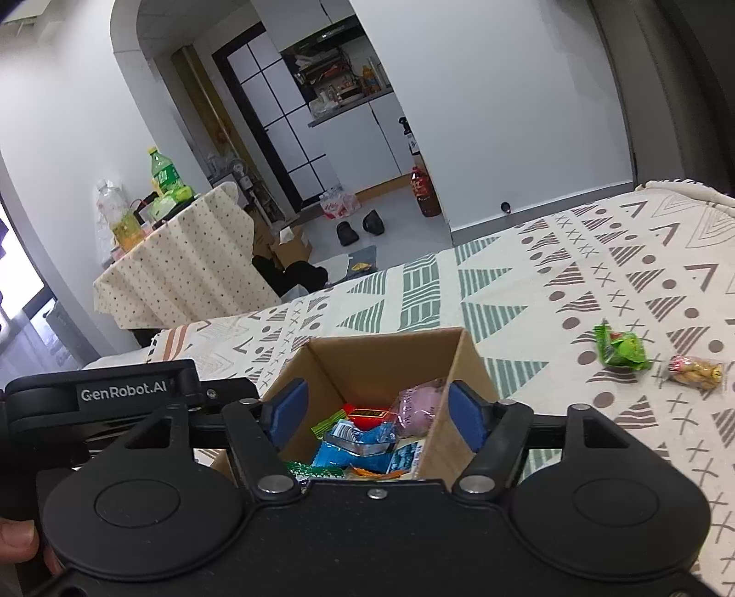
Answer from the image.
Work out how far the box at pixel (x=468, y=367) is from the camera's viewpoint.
The box at pixel (x=468, y=367) has a depth from the camera of 8.1 in.
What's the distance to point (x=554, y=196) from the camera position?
Point (x=554, y=196) lies at roughly 50.7 in from the camera.
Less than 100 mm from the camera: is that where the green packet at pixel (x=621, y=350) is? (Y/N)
N
